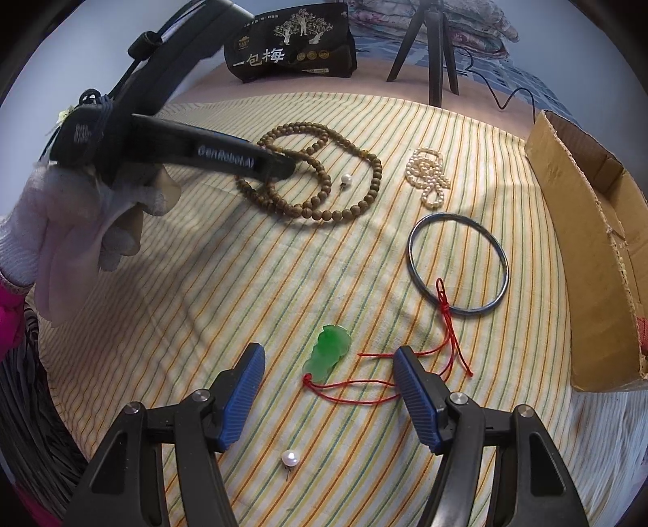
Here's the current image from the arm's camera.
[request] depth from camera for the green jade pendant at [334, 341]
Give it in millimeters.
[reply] 121 millimeters
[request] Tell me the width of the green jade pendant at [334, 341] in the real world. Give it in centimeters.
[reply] 1.4 centimeters
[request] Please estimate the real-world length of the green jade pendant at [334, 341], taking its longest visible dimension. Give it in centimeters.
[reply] 3.1 centimeters
